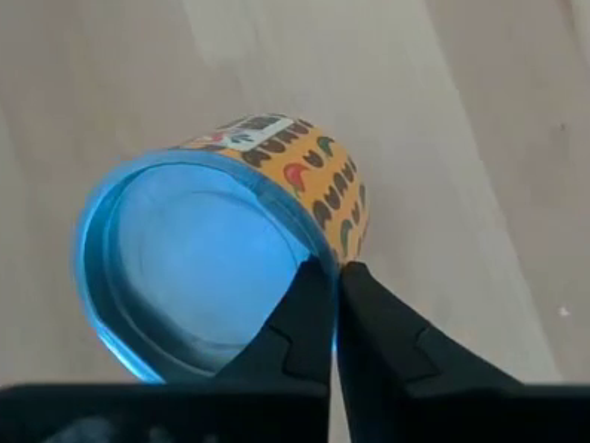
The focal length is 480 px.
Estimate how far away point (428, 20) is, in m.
0.191
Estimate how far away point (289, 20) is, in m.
0.201
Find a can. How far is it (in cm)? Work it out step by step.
Position in the image: (208, 216)
Opposite edges: (94, 326), (333, 138)
Size in the image = √((333 − 94)² + (326 − 138)²) = 304 px
Physical size ≈ 8.2 cm
Distance = focal length × physical size / size in the image = 480 × 8.2 / 304 = 12.9 cm
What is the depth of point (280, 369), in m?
0.062
